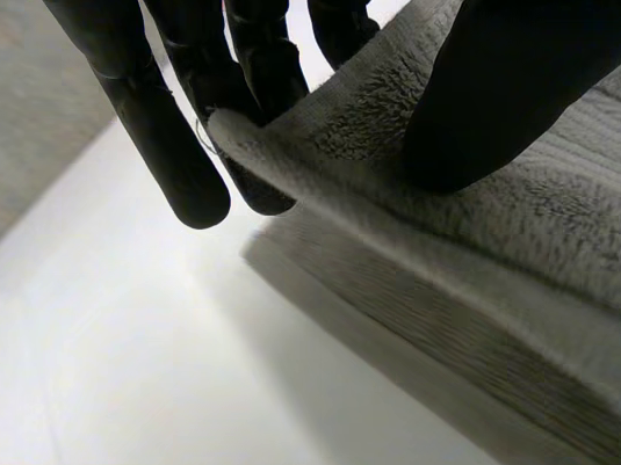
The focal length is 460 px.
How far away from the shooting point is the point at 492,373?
0.172 metres

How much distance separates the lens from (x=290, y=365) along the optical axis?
0.729ft

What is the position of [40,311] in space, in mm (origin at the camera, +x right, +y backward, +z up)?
(-230, -393, -67)

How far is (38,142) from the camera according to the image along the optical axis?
561 mm

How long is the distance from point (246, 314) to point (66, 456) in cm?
13.7

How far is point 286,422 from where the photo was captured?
0.208 metres

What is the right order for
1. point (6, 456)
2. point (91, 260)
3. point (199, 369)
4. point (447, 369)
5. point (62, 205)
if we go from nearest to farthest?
point (447, 369) → point (199, 369) → point (6, 456) → point (91, 260) → point (62, 205)

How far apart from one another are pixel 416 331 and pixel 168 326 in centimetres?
15.9

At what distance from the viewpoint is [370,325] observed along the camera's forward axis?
0.694 feet

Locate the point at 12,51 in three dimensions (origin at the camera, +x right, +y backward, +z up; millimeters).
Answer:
(-336, -512, 204)

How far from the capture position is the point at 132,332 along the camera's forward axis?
0.991 ft

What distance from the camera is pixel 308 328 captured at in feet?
0.749

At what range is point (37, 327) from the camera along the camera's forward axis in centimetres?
37.9

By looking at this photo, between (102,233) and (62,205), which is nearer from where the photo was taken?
(102,233)

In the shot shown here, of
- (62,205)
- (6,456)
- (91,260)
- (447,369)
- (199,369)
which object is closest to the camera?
(447,369)

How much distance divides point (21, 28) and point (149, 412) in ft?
1.566

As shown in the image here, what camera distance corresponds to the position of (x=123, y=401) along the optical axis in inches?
10.59

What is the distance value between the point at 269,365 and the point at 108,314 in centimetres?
16.0

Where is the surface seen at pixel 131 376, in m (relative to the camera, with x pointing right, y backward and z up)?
(-0.107, -0.278, -0.087)

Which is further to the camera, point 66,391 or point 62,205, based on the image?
point 62,205

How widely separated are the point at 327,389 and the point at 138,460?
0.372 ft

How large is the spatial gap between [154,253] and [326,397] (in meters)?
0.194

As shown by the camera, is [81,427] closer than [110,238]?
Yes
